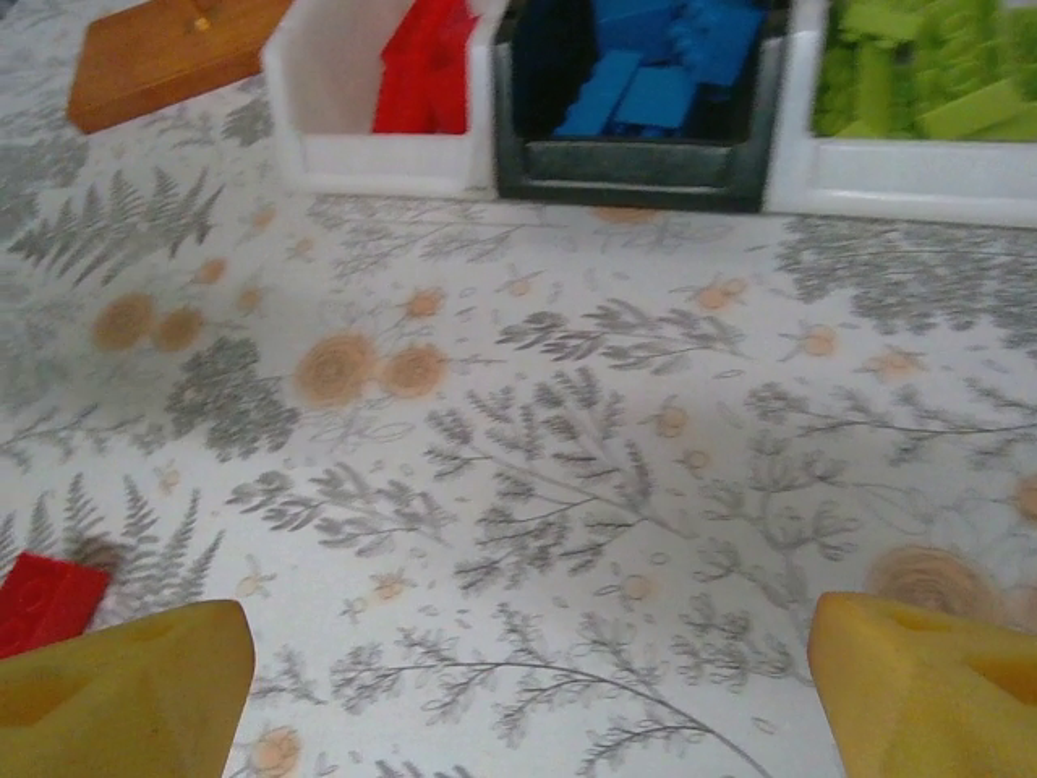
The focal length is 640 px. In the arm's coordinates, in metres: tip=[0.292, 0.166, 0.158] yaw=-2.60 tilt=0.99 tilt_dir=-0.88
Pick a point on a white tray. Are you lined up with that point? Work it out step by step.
White tray: pixel (898, 179)
Spot straight below the gripper: (623, 701)
Error right in the image ≈ 0.127 m
Error up in the image ≈ 0.174 m
Image right, in the arm's axes = (cos(yaw), sin(yaw)) = (cos(-2.60), sin(-2.60)) = (-0.857, -0.516)
Image up, in the arm's axes = (-sin(yaw), cos(yaw)) = (0.516, -0.857)
Move = error right × image right + error up × image up = 0.127 × (-0.857, -0.516) + 0.174 × (0.516, -0.857) = (-0.019, -0.215) m
Target = tip + move = (0.292, 0.166) + (-0.019, -0.215) = (0.273, -0.049) m
Length of the move = √((-0.019)² + (-0.215)²) = 0.216 m
Lined up (within 0.02 m)? 0.216 ≥ 0.02, so no
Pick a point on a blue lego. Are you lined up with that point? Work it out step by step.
Blue lego: pixel (660, 96)
Spot straight below the gripper: (623, 701)
Error right in the image ≈ 0.045 m
Error up in the image ≈ 0.252 m
Image right, in the arm's axes = (cos(yaw), sin(yaw)) = (cos(-2.60), sin(-2.60)) = (-0.857, -0.516)
Image up, in the arm's axes = (-sin(yaw), cos(yaw)) = (0.516, -0.857)
Move = error right × image right + error up × image up = 0.045 × (-0.857, -0.516) + 0.252 × (0.516, -0.857) = (0.091, -0.239) m
Target = tip + move = (0.292, 0.166) + (0.091, -0.239) = (0.383, -0.073) m
Length of the move = √(0.091² + (-0.239)²) = 0.256 m
Lined up (within 0.02 m)? 0.256 ≥ 0.02, so no
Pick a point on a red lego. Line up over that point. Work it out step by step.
Red lego: pixel (49, 595)
Spot straight below the gripper: (623, 701)
Error right in the image ≈ -0.229 m
Error up in the image ≈ 0.043 m
Image right, in the arm's axes = (cos(yaw), sin(yaw)) = (cos(-2.60), sin(-2.60)) = (-0.857, -0.516)
Image up, in the arm's axes = (-sin(yaw), cos(yaw)) = (0.516, -0.857)
Move = error right × image right + error up × image up = -0.229 × (-0.857, -0.516) + 0.043 × (0.516, -0.857) = (0.218, 0.081) m
Target = tip + move = (0.292, 0.166) + (0.218, 0.081) = (0.510, 0.247) m
Length of the move = √(0.218² + 0.081²) = 0.233 m
Lined up before the move (within 0.02 m)? 0.233 ≥ 0.02, so no
